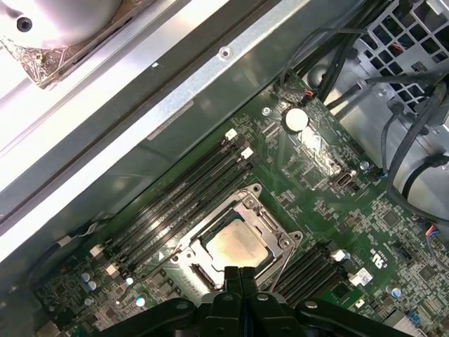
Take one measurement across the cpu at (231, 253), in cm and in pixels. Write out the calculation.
True size ~ 4.2 cm
Edges: (216, 268), (253, 235)
Size in the image = sqrt((253 - 216)**2 + (268 - 235)**2) = 50 px
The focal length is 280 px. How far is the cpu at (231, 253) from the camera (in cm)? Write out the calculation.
Depth = focal length * true size / size in the image = 280 * 4.2 / 50 = 23.5 cm
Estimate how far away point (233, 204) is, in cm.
24.2
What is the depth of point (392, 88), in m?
0.256
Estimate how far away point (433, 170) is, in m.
0.263
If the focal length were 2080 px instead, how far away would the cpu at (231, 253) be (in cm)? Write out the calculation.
Depth = focal length * true size / size in the image = 2080 * 4.2 / 50 = 174.7 cm
